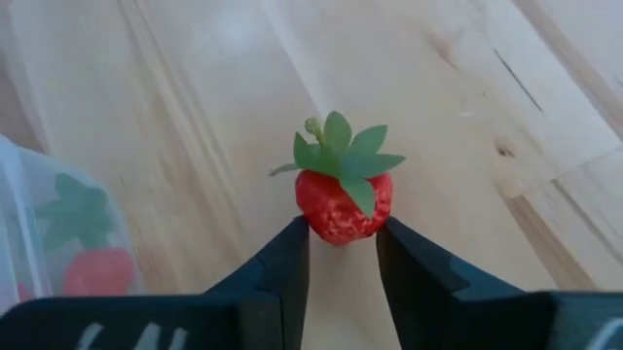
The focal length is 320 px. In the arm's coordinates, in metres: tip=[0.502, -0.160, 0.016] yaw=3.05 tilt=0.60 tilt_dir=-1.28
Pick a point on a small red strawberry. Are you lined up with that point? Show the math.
Small red strawberry: pixel (343, 198)
Going straight down, the gripper lands at: (346, 228)
Offset right in the image ≈ 0.002 m
Offset up in the image ≈ 0.008 m
Image right, in the arm's axes = (cos(yaw), sin(yaw)) = (cos(3.05), sin(3.05)) = (-0.996, 0.091)
Image up, in the arm's axes = (-sin(yaw), cos(yaw)) = (-0.091, -0.996)
Move = offset right × image right + offset up × image up = 0.002 × (-0.996, 0.091) + 0.008 × (-0.091, -0.996) = (-0.003, -0.008) m
New position = tip + move = (0.502, -0.160) + (-0.003, -0.008) = (0.499, -0.168) m
Length of the move = √((-0.003)² + (-0.008)²) = 0.009 m
Lined up (within 0.02 m)? 0.009 < 0.02, so yes
